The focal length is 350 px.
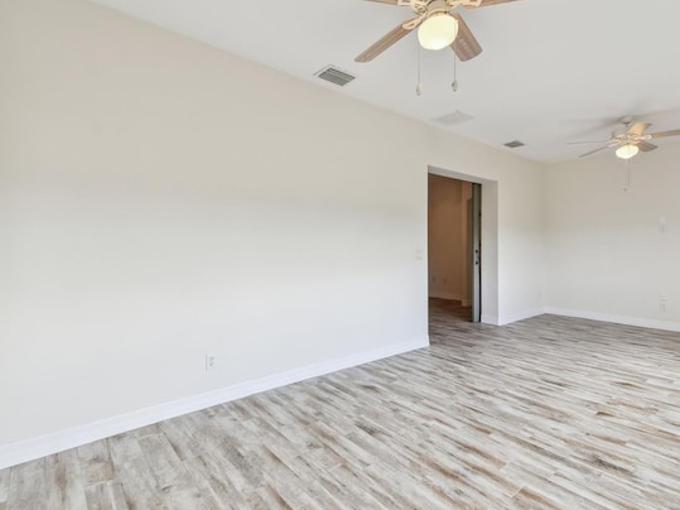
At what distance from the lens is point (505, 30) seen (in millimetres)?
2609

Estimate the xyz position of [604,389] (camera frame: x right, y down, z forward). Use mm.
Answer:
(2431, 1231, 3216)

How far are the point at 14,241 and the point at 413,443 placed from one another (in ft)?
9.21

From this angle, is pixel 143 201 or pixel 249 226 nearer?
pixel 143 201

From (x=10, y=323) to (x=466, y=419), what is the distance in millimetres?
3097

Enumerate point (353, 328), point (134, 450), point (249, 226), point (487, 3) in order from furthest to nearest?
point (353, 328)
point (249, 226)
point (134, 450)
point (487, 3)

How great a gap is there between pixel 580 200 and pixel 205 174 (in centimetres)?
655

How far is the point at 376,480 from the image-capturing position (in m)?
1.98

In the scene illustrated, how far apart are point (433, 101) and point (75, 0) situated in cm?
323

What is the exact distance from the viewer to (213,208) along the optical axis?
2885 millimetres

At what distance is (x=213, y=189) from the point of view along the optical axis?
2.88m

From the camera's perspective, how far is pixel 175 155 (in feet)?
8.86

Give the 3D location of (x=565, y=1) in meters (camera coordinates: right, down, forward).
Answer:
(1.51, -1.69, 2.30)

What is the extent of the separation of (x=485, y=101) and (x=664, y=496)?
3.62 m

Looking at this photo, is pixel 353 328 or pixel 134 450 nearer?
pixel 134 450

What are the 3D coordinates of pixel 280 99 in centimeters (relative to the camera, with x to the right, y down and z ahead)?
(-56, -147, 328)

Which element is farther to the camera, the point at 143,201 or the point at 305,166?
the point at 305,166

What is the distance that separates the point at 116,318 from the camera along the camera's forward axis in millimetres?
2476

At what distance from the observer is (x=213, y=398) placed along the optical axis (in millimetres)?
2894

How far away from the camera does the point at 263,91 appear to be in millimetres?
3170

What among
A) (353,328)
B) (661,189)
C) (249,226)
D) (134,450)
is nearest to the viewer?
(134,450)

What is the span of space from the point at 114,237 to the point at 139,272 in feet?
0.94

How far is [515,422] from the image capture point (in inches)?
103
